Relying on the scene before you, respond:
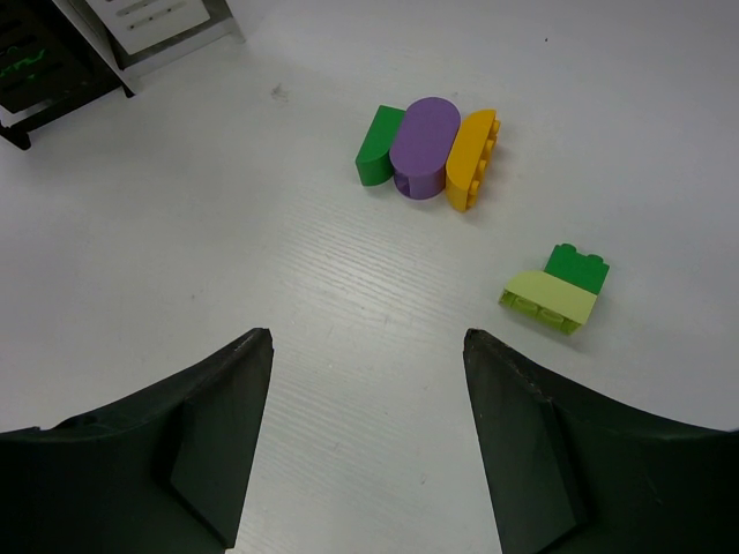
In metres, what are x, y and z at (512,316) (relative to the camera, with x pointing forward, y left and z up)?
(0.281, -0.091, -0.026)

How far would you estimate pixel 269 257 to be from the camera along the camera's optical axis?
1.046ft

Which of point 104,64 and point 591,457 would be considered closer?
point 591,457

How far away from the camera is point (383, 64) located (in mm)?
361

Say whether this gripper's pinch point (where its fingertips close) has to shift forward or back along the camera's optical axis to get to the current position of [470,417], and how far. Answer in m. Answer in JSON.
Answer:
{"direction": "forward", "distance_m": 0.117}

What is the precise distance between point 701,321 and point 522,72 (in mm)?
210

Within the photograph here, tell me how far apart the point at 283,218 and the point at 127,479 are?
275 millimetres

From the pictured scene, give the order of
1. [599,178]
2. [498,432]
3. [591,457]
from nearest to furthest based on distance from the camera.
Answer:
[591,457], [498,432], [599,178]

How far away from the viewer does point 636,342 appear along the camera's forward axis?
26.5cm

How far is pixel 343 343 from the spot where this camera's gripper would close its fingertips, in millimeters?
145

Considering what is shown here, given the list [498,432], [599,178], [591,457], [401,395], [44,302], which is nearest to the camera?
[591,457]

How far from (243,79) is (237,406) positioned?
0.337 meters

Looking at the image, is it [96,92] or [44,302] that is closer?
[44,302]

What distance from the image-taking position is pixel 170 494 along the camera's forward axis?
7.6 cm

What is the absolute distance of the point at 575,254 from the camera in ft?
0.846

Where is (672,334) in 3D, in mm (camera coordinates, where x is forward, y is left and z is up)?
(264, -180, -35)

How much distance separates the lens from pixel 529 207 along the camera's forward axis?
303 millimetres

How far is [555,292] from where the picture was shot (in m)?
0.252

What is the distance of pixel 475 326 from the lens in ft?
0.928

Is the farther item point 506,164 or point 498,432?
point 506,164

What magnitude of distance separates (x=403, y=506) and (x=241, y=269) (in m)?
0.184

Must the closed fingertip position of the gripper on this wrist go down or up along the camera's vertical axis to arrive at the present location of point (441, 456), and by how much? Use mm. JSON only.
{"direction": "down", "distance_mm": 84}

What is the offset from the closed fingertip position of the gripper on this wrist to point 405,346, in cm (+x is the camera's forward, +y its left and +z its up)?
(13.6, -2.5, -2.4)

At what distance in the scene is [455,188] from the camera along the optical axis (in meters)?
0.286

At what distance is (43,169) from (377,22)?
1.001 feet

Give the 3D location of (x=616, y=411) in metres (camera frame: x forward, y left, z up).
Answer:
(0.079, -0.044, -0.024)

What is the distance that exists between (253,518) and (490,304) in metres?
0.192
